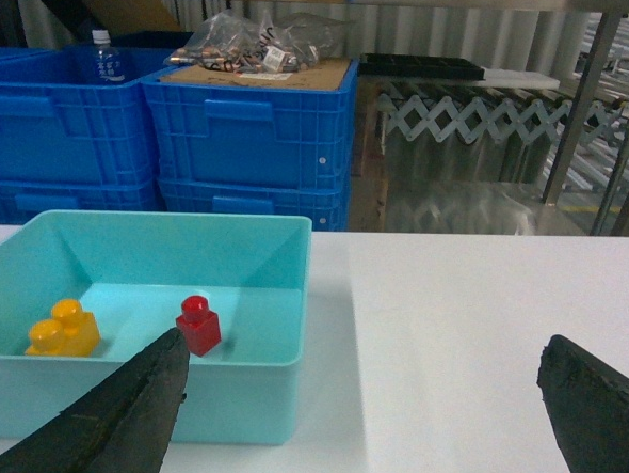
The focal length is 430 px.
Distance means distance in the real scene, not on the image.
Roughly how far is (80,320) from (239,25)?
642mm

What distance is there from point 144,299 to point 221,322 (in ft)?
0.348

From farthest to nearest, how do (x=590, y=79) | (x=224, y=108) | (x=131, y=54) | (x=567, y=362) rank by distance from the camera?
(x=590, y=79), (x=131, y=54), (x=224, y=108), (x=567, y=362)

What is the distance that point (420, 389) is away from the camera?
40.2 centimetres

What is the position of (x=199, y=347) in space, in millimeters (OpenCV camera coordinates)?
(-113, 109, 419)

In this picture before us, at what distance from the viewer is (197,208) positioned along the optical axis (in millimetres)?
739

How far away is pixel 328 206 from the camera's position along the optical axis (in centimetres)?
70.9

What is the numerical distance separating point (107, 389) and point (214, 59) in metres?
0.834

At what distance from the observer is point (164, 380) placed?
8.6cm

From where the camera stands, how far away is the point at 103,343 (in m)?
0.437

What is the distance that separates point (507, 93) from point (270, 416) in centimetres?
161.2

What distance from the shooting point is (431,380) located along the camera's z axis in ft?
1.348

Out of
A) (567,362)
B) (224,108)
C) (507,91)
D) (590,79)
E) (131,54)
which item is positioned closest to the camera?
(567,362)

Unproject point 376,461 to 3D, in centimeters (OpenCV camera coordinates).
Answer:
(5.0, 18.1, 33.6)

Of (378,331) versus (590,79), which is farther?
(590,79)

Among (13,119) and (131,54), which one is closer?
(13,119)

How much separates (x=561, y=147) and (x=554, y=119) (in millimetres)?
266

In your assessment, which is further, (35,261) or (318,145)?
(318,145)

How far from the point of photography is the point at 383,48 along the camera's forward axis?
2.030 meters

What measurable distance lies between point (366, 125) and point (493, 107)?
71.5 cm

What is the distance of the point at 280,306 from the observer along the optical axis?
498mm

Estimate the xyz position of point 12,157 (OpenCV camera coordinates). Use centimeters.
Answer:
(-47.4, -12.4, 68.3)

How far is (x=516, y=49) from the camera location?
201.2 centimetres
